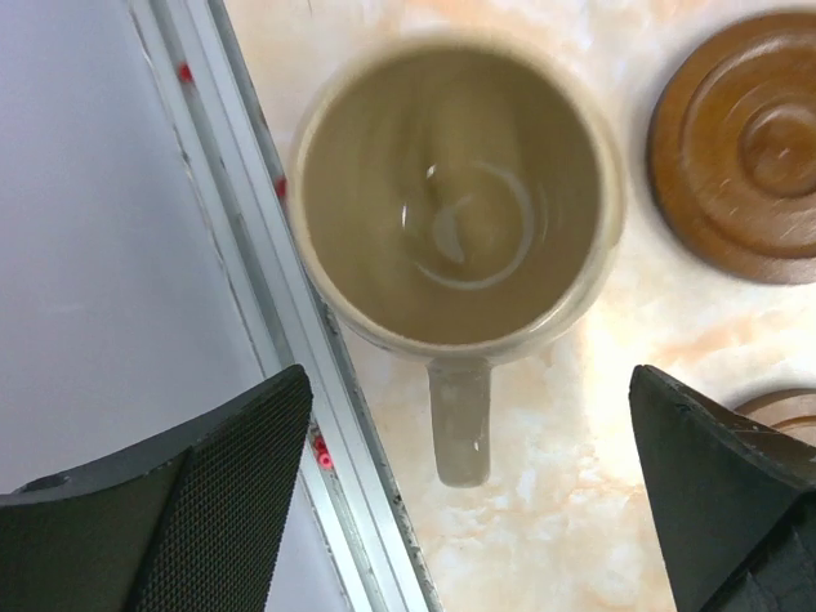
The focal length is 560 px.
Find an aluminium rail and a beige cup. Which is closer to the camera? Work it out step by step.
Aluminium rail: at (289, 335), depth ≈ 27.2 cm
Beige cup: at (455, 193), depth ≈ 22.8 cm
Compare the depths: 22.8 < 27.2
Closer to the camera: beige cup
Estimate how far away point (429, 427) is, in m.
0.251
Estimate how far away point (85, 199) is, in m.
0.199
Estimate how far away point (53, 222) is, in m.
0.181
